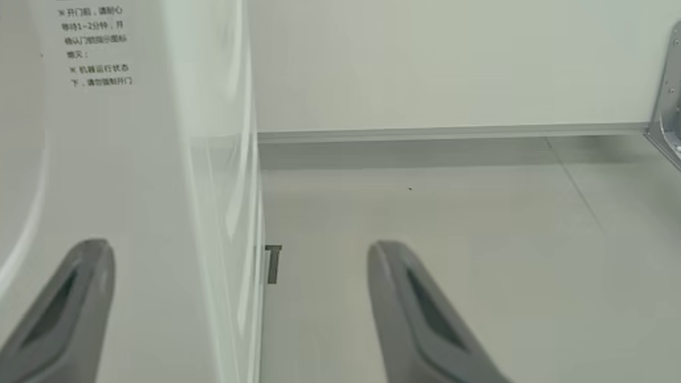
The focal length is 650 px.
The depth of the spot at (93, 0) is 0.254 m.
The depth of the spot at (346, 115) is 0.962 m.
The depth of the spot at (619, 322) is 0.758 m.
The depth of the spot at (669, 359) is 0.717 m.
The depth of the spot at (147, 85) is 0.277 m.
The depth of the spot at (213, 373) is 0.379 m.
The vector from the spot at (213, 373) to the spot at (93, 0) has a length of 0.226 m.
